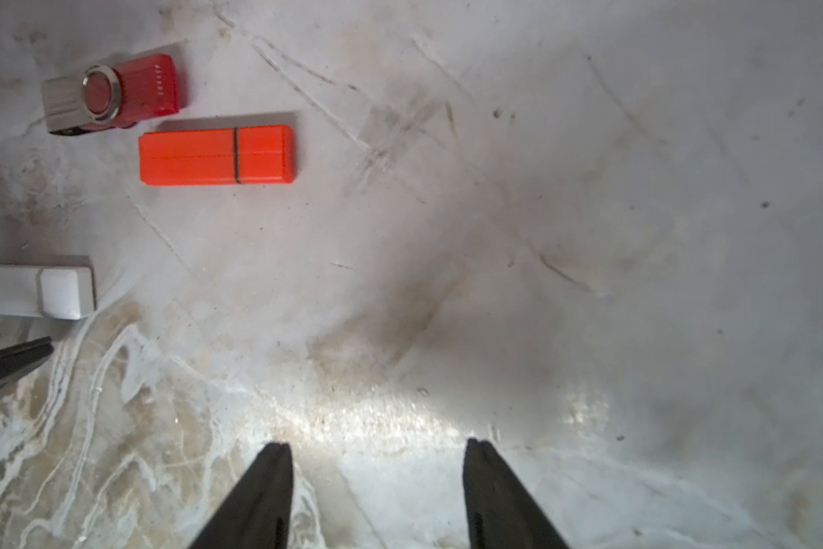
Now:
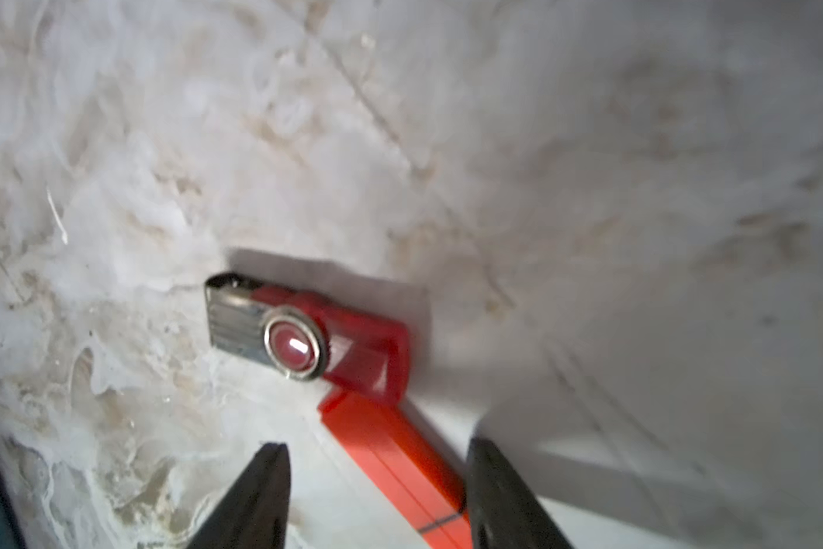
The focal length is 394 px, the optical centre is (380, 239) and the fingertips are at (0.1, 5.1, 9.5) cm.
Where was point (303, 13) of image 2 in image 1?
out of view
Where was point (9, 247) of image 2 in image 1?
out of view
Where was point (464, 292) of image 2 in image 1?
[206, 29]
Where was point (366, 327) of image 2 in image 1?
[143, 61]
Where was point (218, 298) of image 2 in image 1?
[50, 86]
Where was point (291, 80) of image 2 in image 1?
out of view
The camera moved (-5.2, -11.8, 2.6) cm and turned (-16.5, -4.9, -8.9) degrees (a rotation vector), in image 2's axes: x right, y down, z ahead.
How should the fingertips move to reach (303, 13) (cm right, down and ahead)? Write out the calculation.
Same point in image 1: out of view, so can't triangulate
Depth: about 7.9 cm
Right of the camera: about -1.5 cm
Down from the camera: about -4.2 cm
Offset = (right, down, depth) - fingertips = (-1.5, -4.2, 7.9) - (0.1, 5.1, 9.5) = (-1.6, -9.3, -1.6) cm
Between the fingers? no
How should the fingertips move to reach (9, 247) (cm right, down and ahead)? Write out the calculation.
Same point in image 1: out of view, so can't triangulate
Depth: about 14.5 cm
Right of the camera = (x - centre x) * depth / focal length = (9 - 380) * 14.5 / 394 = -13.7 cm
Down from the camera = (y - centre y) * depth / focal length = (247 - 239) * 14.5 / 394 = 0.3 cm
Offset = (right, down, depth) - fingertips = (-13.7, 0.3, 14.5) - (0.1, 5.1, 9.5) = (-13.8, -4.8, 5.0) cm
Between the fingers? no
